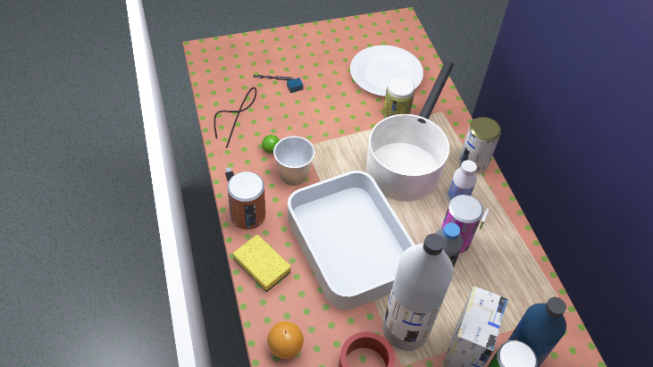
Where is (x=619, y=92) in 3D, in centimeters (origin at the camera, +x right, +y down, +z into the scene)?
(66.6, -20.8, 156.4)

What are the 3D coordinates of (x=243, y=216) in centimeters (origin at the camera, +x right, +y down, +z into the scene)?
(-16.8, 6.7, 136.0)

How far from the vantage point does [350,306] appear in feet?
4.260

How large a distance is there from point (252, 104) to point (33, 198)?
0.993 m

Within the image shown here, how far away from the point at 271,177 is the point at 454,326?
50.0cm

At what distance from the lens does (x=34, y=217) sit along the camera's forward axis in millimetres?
2136

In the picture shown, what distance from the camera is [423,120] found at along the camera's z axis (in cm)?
148.5

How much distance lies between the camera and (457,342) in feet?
3.705

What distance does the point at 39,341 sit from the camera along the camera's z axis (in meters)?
1.892

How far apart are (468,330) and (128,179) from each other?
145.8 centimetres

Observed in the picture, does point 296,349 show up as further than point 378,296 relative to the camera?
No

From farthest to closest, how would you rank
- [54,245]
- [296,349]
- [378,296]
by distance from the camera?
[54,245] > [378,296] > [296,349]

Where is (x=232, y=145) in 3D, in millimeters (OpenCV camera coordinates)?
(-214, -88, 1538)

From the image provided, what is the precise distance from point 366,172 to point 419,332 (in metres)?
0.422

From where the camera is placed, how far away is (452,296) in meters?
1.336

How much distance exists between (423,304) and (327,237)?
0.337 meters

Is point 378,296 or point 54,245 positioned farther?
point 54,245

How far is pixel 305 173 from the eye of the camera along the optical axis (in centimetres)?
145.1

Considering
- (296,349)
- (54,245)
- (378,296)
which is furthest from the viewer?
(54,245)

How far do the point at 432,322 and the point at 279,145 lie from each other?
0.502 meters

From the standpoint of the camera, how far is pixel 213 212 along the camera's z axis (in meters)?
2.182

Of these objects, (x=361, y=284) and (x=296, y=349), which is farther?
(x=361, y=284)

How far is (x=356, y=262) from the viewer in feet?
4.485
